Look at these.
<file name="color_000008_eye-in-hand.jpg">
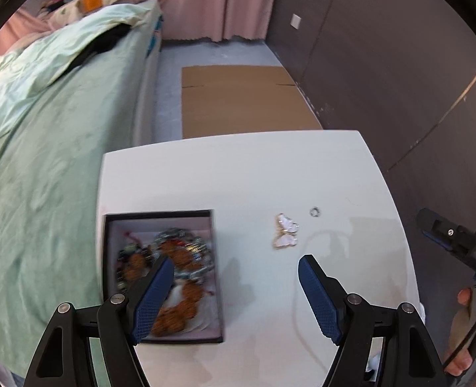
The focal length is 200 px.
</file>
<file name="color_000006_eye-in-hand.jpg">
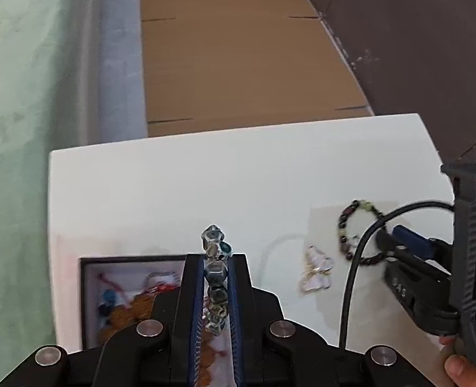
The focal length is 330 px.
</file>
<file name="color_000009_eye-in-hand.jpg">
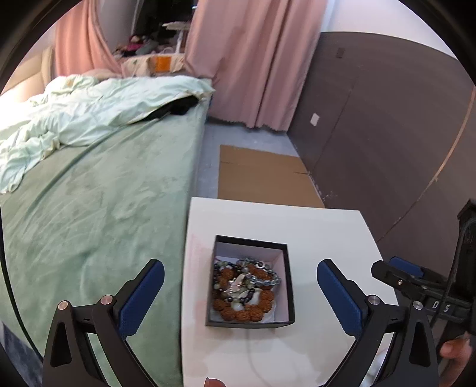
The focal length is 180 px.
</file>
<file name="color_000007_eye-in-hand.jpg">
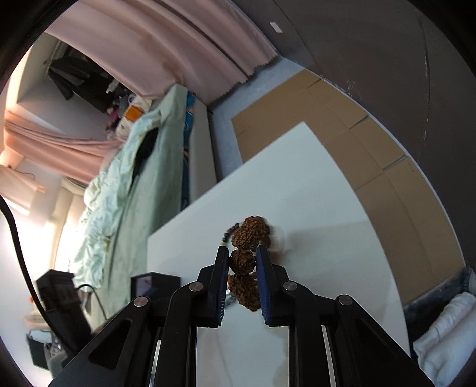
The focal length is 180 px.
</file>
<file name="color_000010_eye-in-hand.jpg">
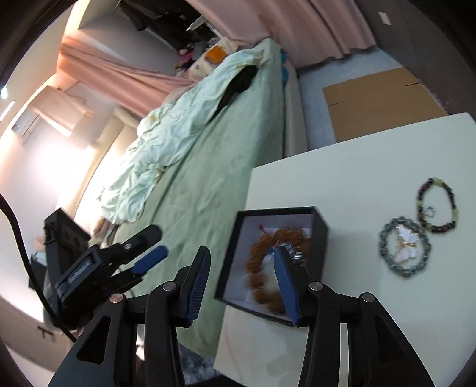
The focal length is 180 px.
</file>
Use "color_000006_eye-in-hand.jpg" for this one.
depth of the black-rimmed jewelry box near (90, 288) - 8.1 inches
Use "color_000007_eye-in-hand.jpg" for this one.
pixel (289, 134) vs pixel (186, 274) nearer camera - pixel (289, 134)
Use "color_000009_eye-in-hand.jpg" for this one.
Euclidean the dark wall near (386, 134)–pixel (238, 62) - 46.0 inches
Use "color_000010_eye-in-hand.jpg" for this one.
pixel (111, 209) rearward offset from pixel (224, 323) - 32.0 inches
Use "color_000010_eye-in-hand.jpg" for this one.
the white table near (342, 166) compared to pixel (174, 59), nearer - the white table near (342, 166)
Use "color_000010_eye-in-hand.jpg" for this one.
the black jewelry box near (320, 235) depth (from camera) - 6.8 inches
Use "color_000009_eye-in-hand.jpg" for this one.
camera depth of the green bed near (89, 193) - 11.7 inches
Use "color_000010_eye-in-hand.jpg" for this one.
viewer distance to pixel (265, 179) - 12.2 inches
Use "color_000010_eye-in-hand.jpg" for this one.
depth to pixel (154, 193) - 28.9 inches
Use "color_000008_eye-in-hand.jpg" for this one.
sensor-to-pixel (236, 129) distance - 34.4 inches
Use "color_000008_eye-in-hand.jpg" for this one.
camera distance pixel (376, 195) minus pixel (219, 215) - 1.5 inches
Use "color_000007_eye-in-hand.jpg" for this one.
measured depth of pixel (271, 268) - 3.6 inches
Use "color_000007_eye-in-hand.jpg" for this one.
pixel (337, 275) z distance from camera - 5.7 inches
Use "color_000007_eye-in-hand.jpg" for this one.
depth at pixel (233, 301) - 8.3 inches
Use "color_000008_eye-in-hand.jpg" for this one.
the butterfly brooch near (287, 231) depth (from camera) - 9.2 inches
